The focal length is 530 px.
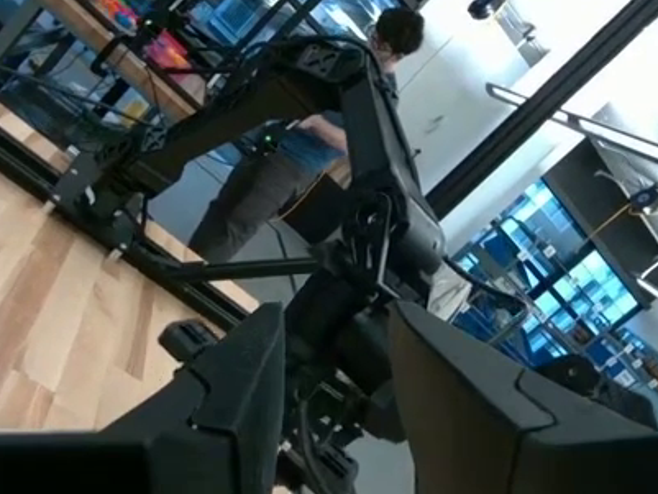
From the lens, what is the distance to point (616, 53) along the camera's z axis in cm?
74.5

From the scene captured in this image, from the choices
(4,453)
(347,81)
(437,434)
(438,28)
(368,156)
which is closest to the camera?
(4,453)

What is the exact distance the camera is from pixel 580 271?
4.702m

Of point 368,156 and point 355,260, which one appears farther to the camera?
point 368,156

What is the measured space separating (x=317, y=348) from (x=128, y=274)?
43.3 centimetres

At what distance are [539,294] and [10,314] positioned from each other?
4.775m

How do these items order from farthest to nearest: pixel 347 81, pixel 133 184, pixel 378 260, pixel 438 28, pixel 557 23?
1. pixel 438 28
2. pixel 557 23
3. pixel 133 184
4. pixel 347 81
5. pixel 378 260

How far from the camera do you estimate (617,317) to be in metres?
4.741

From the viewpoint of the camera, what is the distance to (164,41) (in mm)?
2041

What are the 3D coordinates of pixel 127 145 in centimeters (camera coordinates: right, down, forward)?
(-26.7, -13.4, 68.1)

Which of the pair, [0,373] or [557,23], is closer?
[0,373]

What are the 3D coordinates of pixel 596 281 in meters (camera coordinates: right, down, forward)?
(2.288, 0.293, 4.708)

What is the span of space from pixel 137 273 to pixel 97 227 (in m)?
0.085

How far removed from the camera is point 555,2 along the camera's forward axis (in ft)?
12.559

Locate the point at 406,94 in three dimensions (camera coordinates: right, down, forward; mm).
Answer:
(641, -1285, 4486)

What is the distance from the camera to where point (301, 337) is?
1.247 feet

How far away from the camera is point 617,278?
15.404 feet

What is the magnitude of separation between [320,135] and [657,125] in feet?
8.633

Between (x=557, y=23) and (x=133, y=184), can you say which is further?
(x=557, y=23)

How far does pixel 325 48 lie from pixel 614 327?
4982mm

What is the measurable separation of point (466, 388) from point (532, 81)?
15.785ft

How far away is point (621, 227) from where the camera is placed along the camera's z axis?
4653mm

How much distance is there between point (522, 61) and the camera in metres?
4.366
